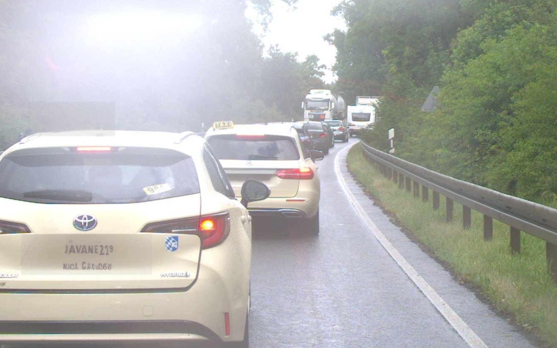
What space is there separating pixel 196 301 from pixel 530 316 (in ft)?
12.7

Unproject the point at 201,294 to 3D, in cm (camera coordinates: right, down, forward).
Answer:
(-41, 64, 768)

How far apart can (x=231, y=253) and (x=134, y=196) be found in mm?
1658

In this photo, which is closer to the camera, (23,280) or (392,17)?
(23,280)

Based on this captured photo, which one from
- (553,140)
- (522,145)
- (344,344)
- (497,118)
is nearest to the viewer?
(344,344)

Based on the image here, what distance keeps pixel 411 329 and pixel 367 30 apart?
5333 centimetres

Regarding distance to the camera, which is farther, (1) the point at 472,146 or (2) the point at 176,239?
(1) the point at 472,146

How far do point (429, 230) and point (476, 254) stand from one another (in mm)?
3580

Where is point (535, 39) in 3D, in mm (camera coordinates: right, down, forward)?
(6417, -3331, 35958)

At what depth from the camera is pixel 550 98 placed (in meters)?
27.3

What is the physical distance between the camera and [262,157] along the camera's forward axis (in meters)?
18.2

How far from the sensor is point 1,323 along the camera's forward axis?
7.69m

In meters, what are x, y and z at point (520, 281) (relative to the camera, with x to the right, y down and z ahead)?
(2.14, 0.95, 12.77)

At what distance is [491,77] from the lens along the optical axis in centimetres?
3546

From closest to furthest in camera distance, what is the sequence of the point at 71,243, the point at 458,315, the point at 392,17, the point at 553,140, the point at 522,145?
the point at 71,243
the point at 458,315
the point at 553,140
the point at 522,145
the point at 392,17

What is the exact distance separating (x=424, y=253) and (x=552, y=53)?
16872 mm

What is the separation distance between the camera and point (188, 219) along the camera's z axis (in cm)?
781

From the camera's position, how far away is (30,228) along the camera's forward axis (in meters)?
7.70

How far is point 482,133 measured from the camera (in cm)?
3493

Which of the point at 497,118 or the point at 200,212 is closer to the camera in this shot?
the point at 200,212

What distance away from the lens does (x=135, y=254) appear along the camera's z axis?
776 centimetres

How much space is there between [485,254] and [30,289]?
321 inches

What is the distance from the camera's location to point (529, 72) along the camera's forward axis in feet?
109
